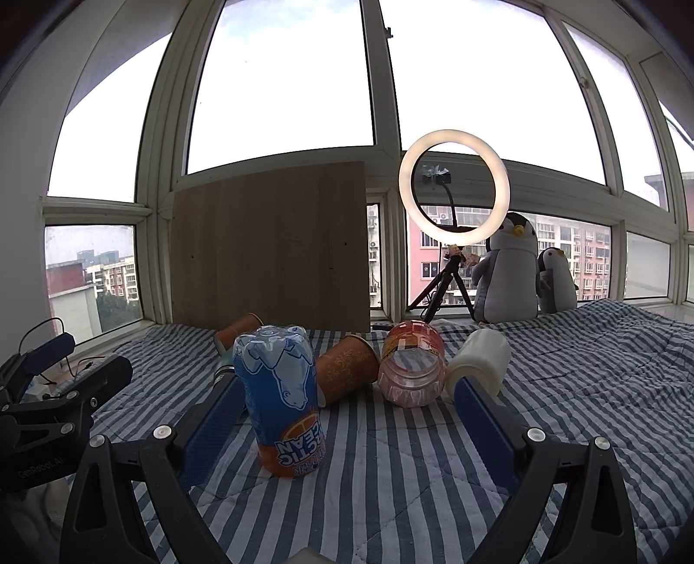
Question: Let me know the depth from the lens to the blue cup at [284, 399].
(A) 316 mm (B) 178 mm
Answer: B

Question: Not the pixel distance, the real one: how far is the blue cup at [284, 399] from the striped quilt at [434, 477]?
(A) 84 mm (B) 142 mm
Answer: B

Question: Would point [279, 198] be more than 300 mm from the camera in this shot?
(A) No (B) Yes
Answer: B

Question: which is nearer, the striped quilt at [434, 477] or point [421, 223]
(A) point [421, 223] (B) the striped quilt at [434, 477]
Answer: B

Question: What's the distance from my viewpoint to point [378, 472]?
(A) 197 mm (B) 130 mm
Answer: A

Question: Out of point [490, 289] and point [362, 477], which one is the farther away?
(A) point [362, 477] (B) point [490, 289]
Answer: B

